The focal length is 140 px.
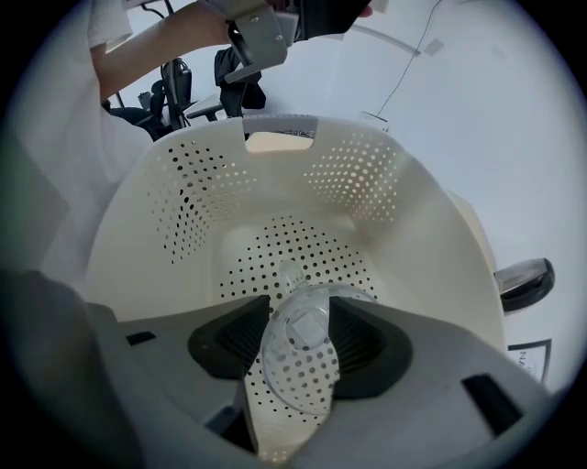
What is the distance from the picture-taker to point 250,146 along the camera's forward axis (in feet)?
1.064

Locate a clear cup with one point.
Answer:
(298, 353)

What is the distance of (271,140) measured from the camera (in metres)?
0.339

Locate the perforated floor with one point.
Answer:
(294,247)

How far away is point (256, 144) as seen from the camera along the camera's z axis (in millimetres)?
328

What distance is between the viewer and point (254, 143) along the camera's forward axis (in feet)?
1.083
